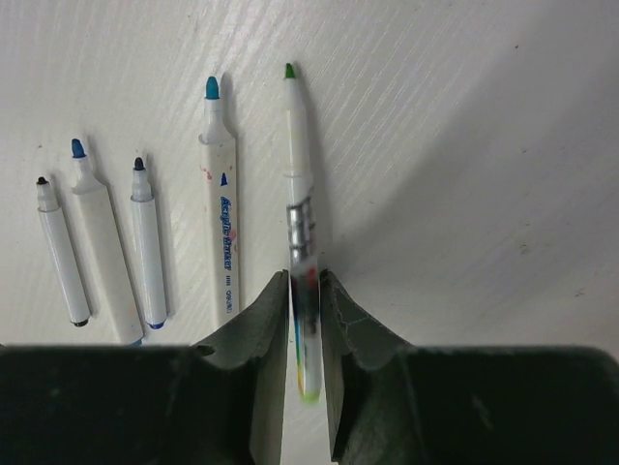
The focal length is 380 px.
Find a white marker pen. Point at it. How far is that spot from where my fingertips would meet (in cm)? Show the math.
Where the fingertips would meet: pixel (304, 276), depth ≈ 14.9 cm
White marker pen: pixel (218, 164), depth ≈ 12.8 cm
Forward = object depth − fingertip depth = 12.8 − 14.9 = -2.1 cm
Right of the fingertips ≈ -2.9 cm
Down from the fingertips ≈ -4.0 cm
Total distance = √(forward² + right² + down²) = √((-2.1)² + (-2.9)² + (-4.0)²) = 5.4 cm
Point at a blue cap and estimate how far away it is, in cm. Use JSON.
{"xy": [75, 145], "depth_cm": 14.2}
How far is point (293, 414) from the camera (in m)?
0.202
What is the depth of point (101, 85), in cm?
13.3
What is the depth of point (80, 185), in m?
0.149
